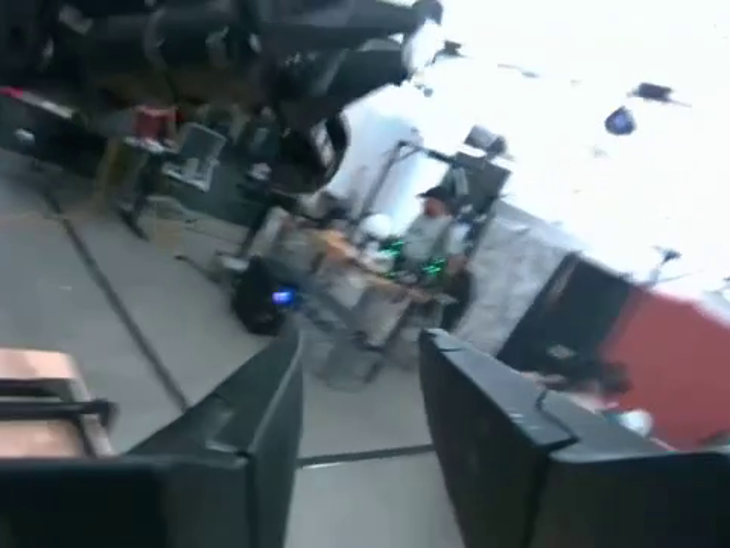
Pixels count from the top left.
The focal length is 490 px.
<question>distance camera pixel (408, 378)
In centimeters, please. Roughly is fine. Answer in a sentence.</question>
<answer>In this image, the depth of pixel (408, 378) is roughly 449 cm.</answer>
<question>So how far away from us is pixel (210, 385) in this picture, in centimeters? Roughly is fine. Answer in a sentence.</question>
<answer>Pixel (210, 385) has a depth from the camera of 272 cm.</answer>
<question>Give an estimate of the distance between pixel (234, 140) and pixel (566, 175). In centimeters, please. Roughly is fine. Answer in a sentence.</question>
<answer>A straight line from pixel (234, 140) to pixel (566, 175) would be 313 cm long.</answer>
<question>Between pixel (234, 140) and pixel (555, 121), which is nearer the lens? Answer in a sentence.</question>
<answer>Measured from the camera, the closer of pixel (555, 121) and pixel (234, 140) is pixel (555, 121).</answer>
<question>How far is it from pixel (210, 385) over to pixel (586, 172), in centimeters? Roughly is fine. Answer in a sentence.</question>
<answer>Between pixel (210, 385) and pixel (586, 172), the distance is 342 cm.</answer>
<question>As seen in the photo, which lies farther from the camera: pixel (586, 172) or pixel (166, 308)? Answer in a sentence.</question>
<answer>Of pixel (586, 172) and pixel (166, 308), the one sitting further away is pixel (586, 172).</answer>
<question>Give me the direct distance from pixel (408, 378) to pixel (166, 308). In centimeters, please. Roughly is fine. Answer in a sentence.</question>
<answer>The real-world distance between pixel (408, 378) and pixel (166, 308) is approximately 221 cm.</answer>
